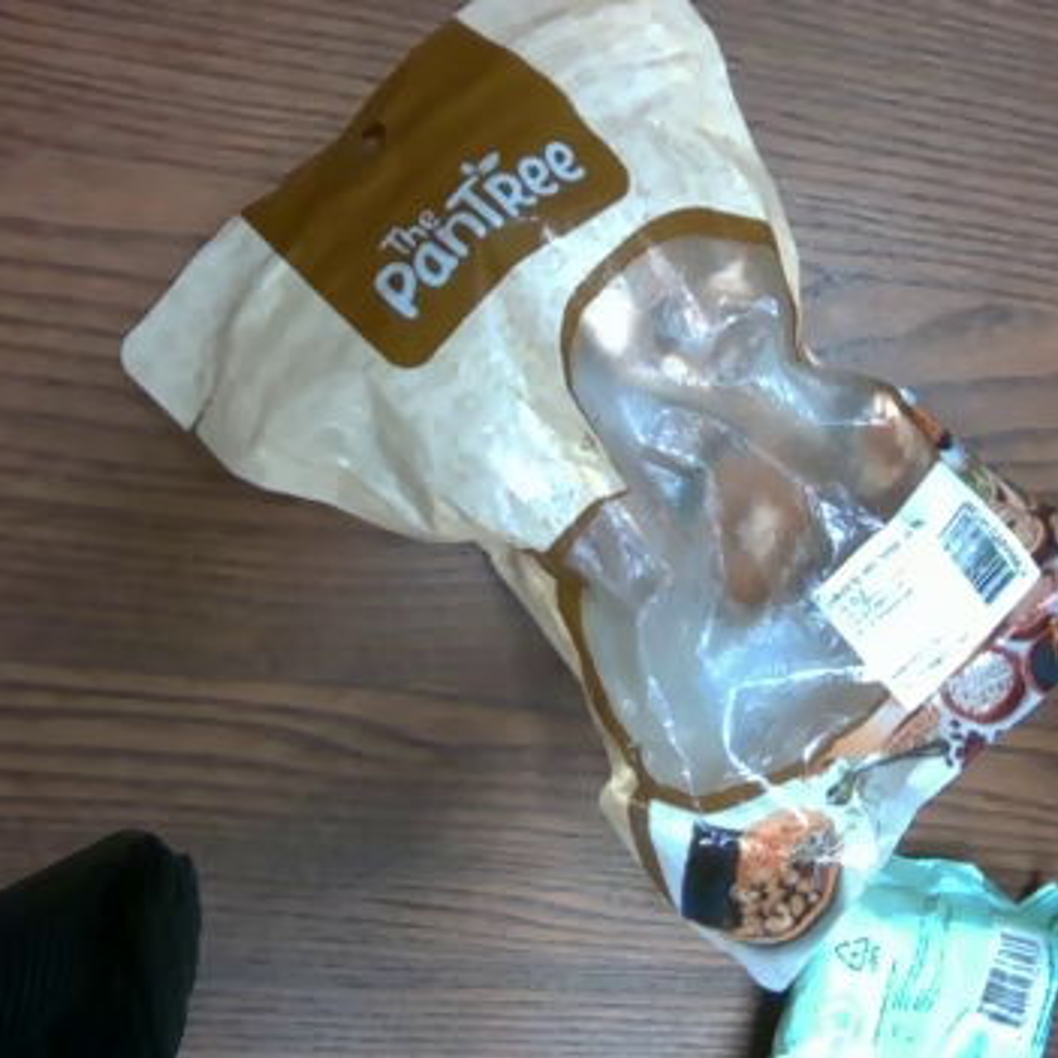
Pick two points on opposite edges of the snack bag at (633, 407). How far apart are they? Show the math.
Physical size ~ 21.0 cm
Edge pixels: (348, 130), (981, 745)
Size in pixels = sqrt((981 - 348)**2 + (745 - 130)**2) = 883 px
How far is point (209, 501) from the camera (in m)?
0.240
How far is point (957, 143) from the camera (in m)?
0.266
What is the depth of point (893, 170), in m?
0.264
